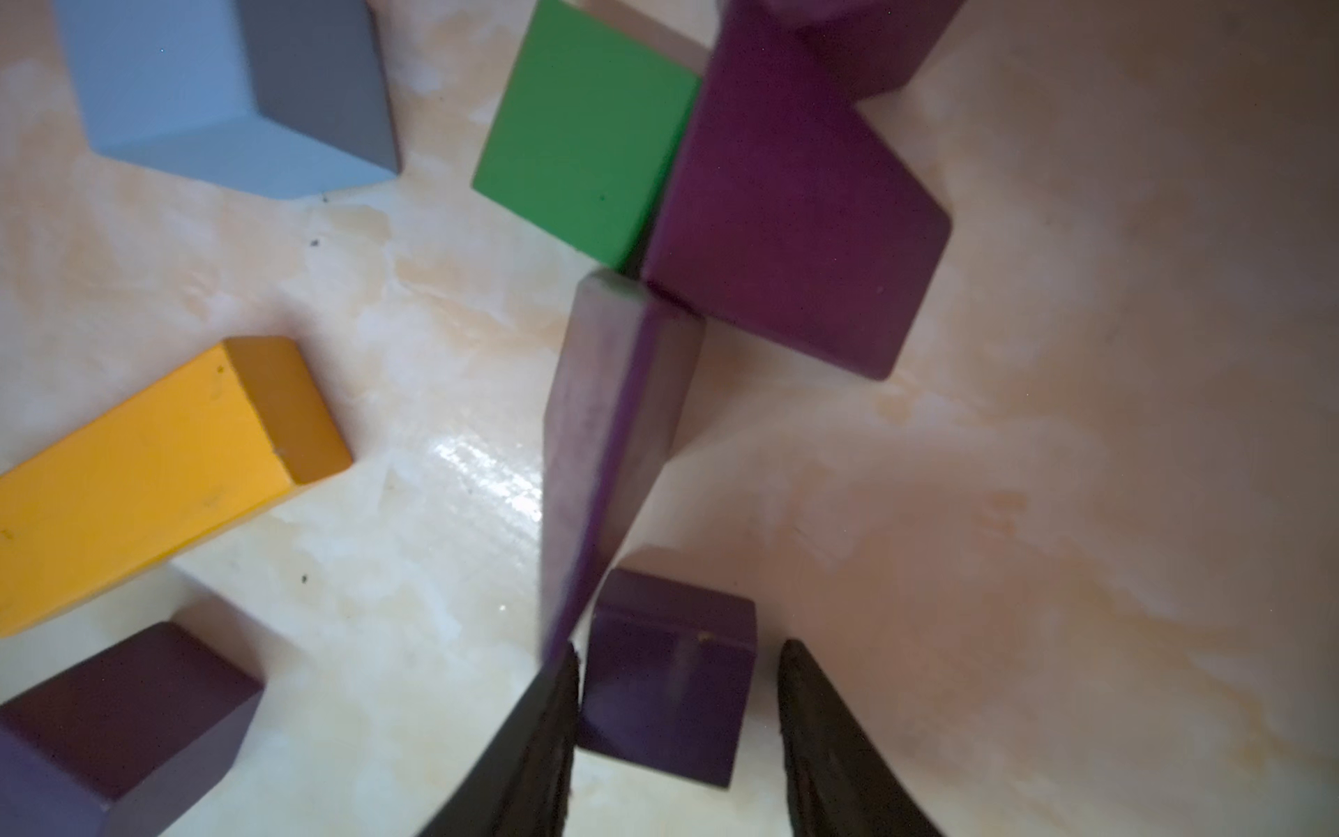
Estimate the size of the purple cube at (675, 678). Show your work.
Real span ≈ 3.0 cm
Edges: (587, 660), (747, 694)
Span in the image = √((747 - 587)² + (694 - 660)²) = 164 px
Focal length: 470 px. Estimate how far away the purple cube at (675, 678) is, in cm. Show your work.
Distance = focal length · real span / span in the image = 470 · 3.0 / 164 = 8.6 cm
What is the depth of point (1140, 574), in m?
0.087
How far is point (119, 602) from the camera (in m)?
0.119
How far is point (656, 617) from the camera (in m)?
0.085
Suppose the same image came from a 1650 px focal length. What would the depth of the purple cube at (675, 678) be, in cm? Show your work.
Distance = focal length · real span / span in the image = 1650 · 3.0 / 164 = 30.2 cm
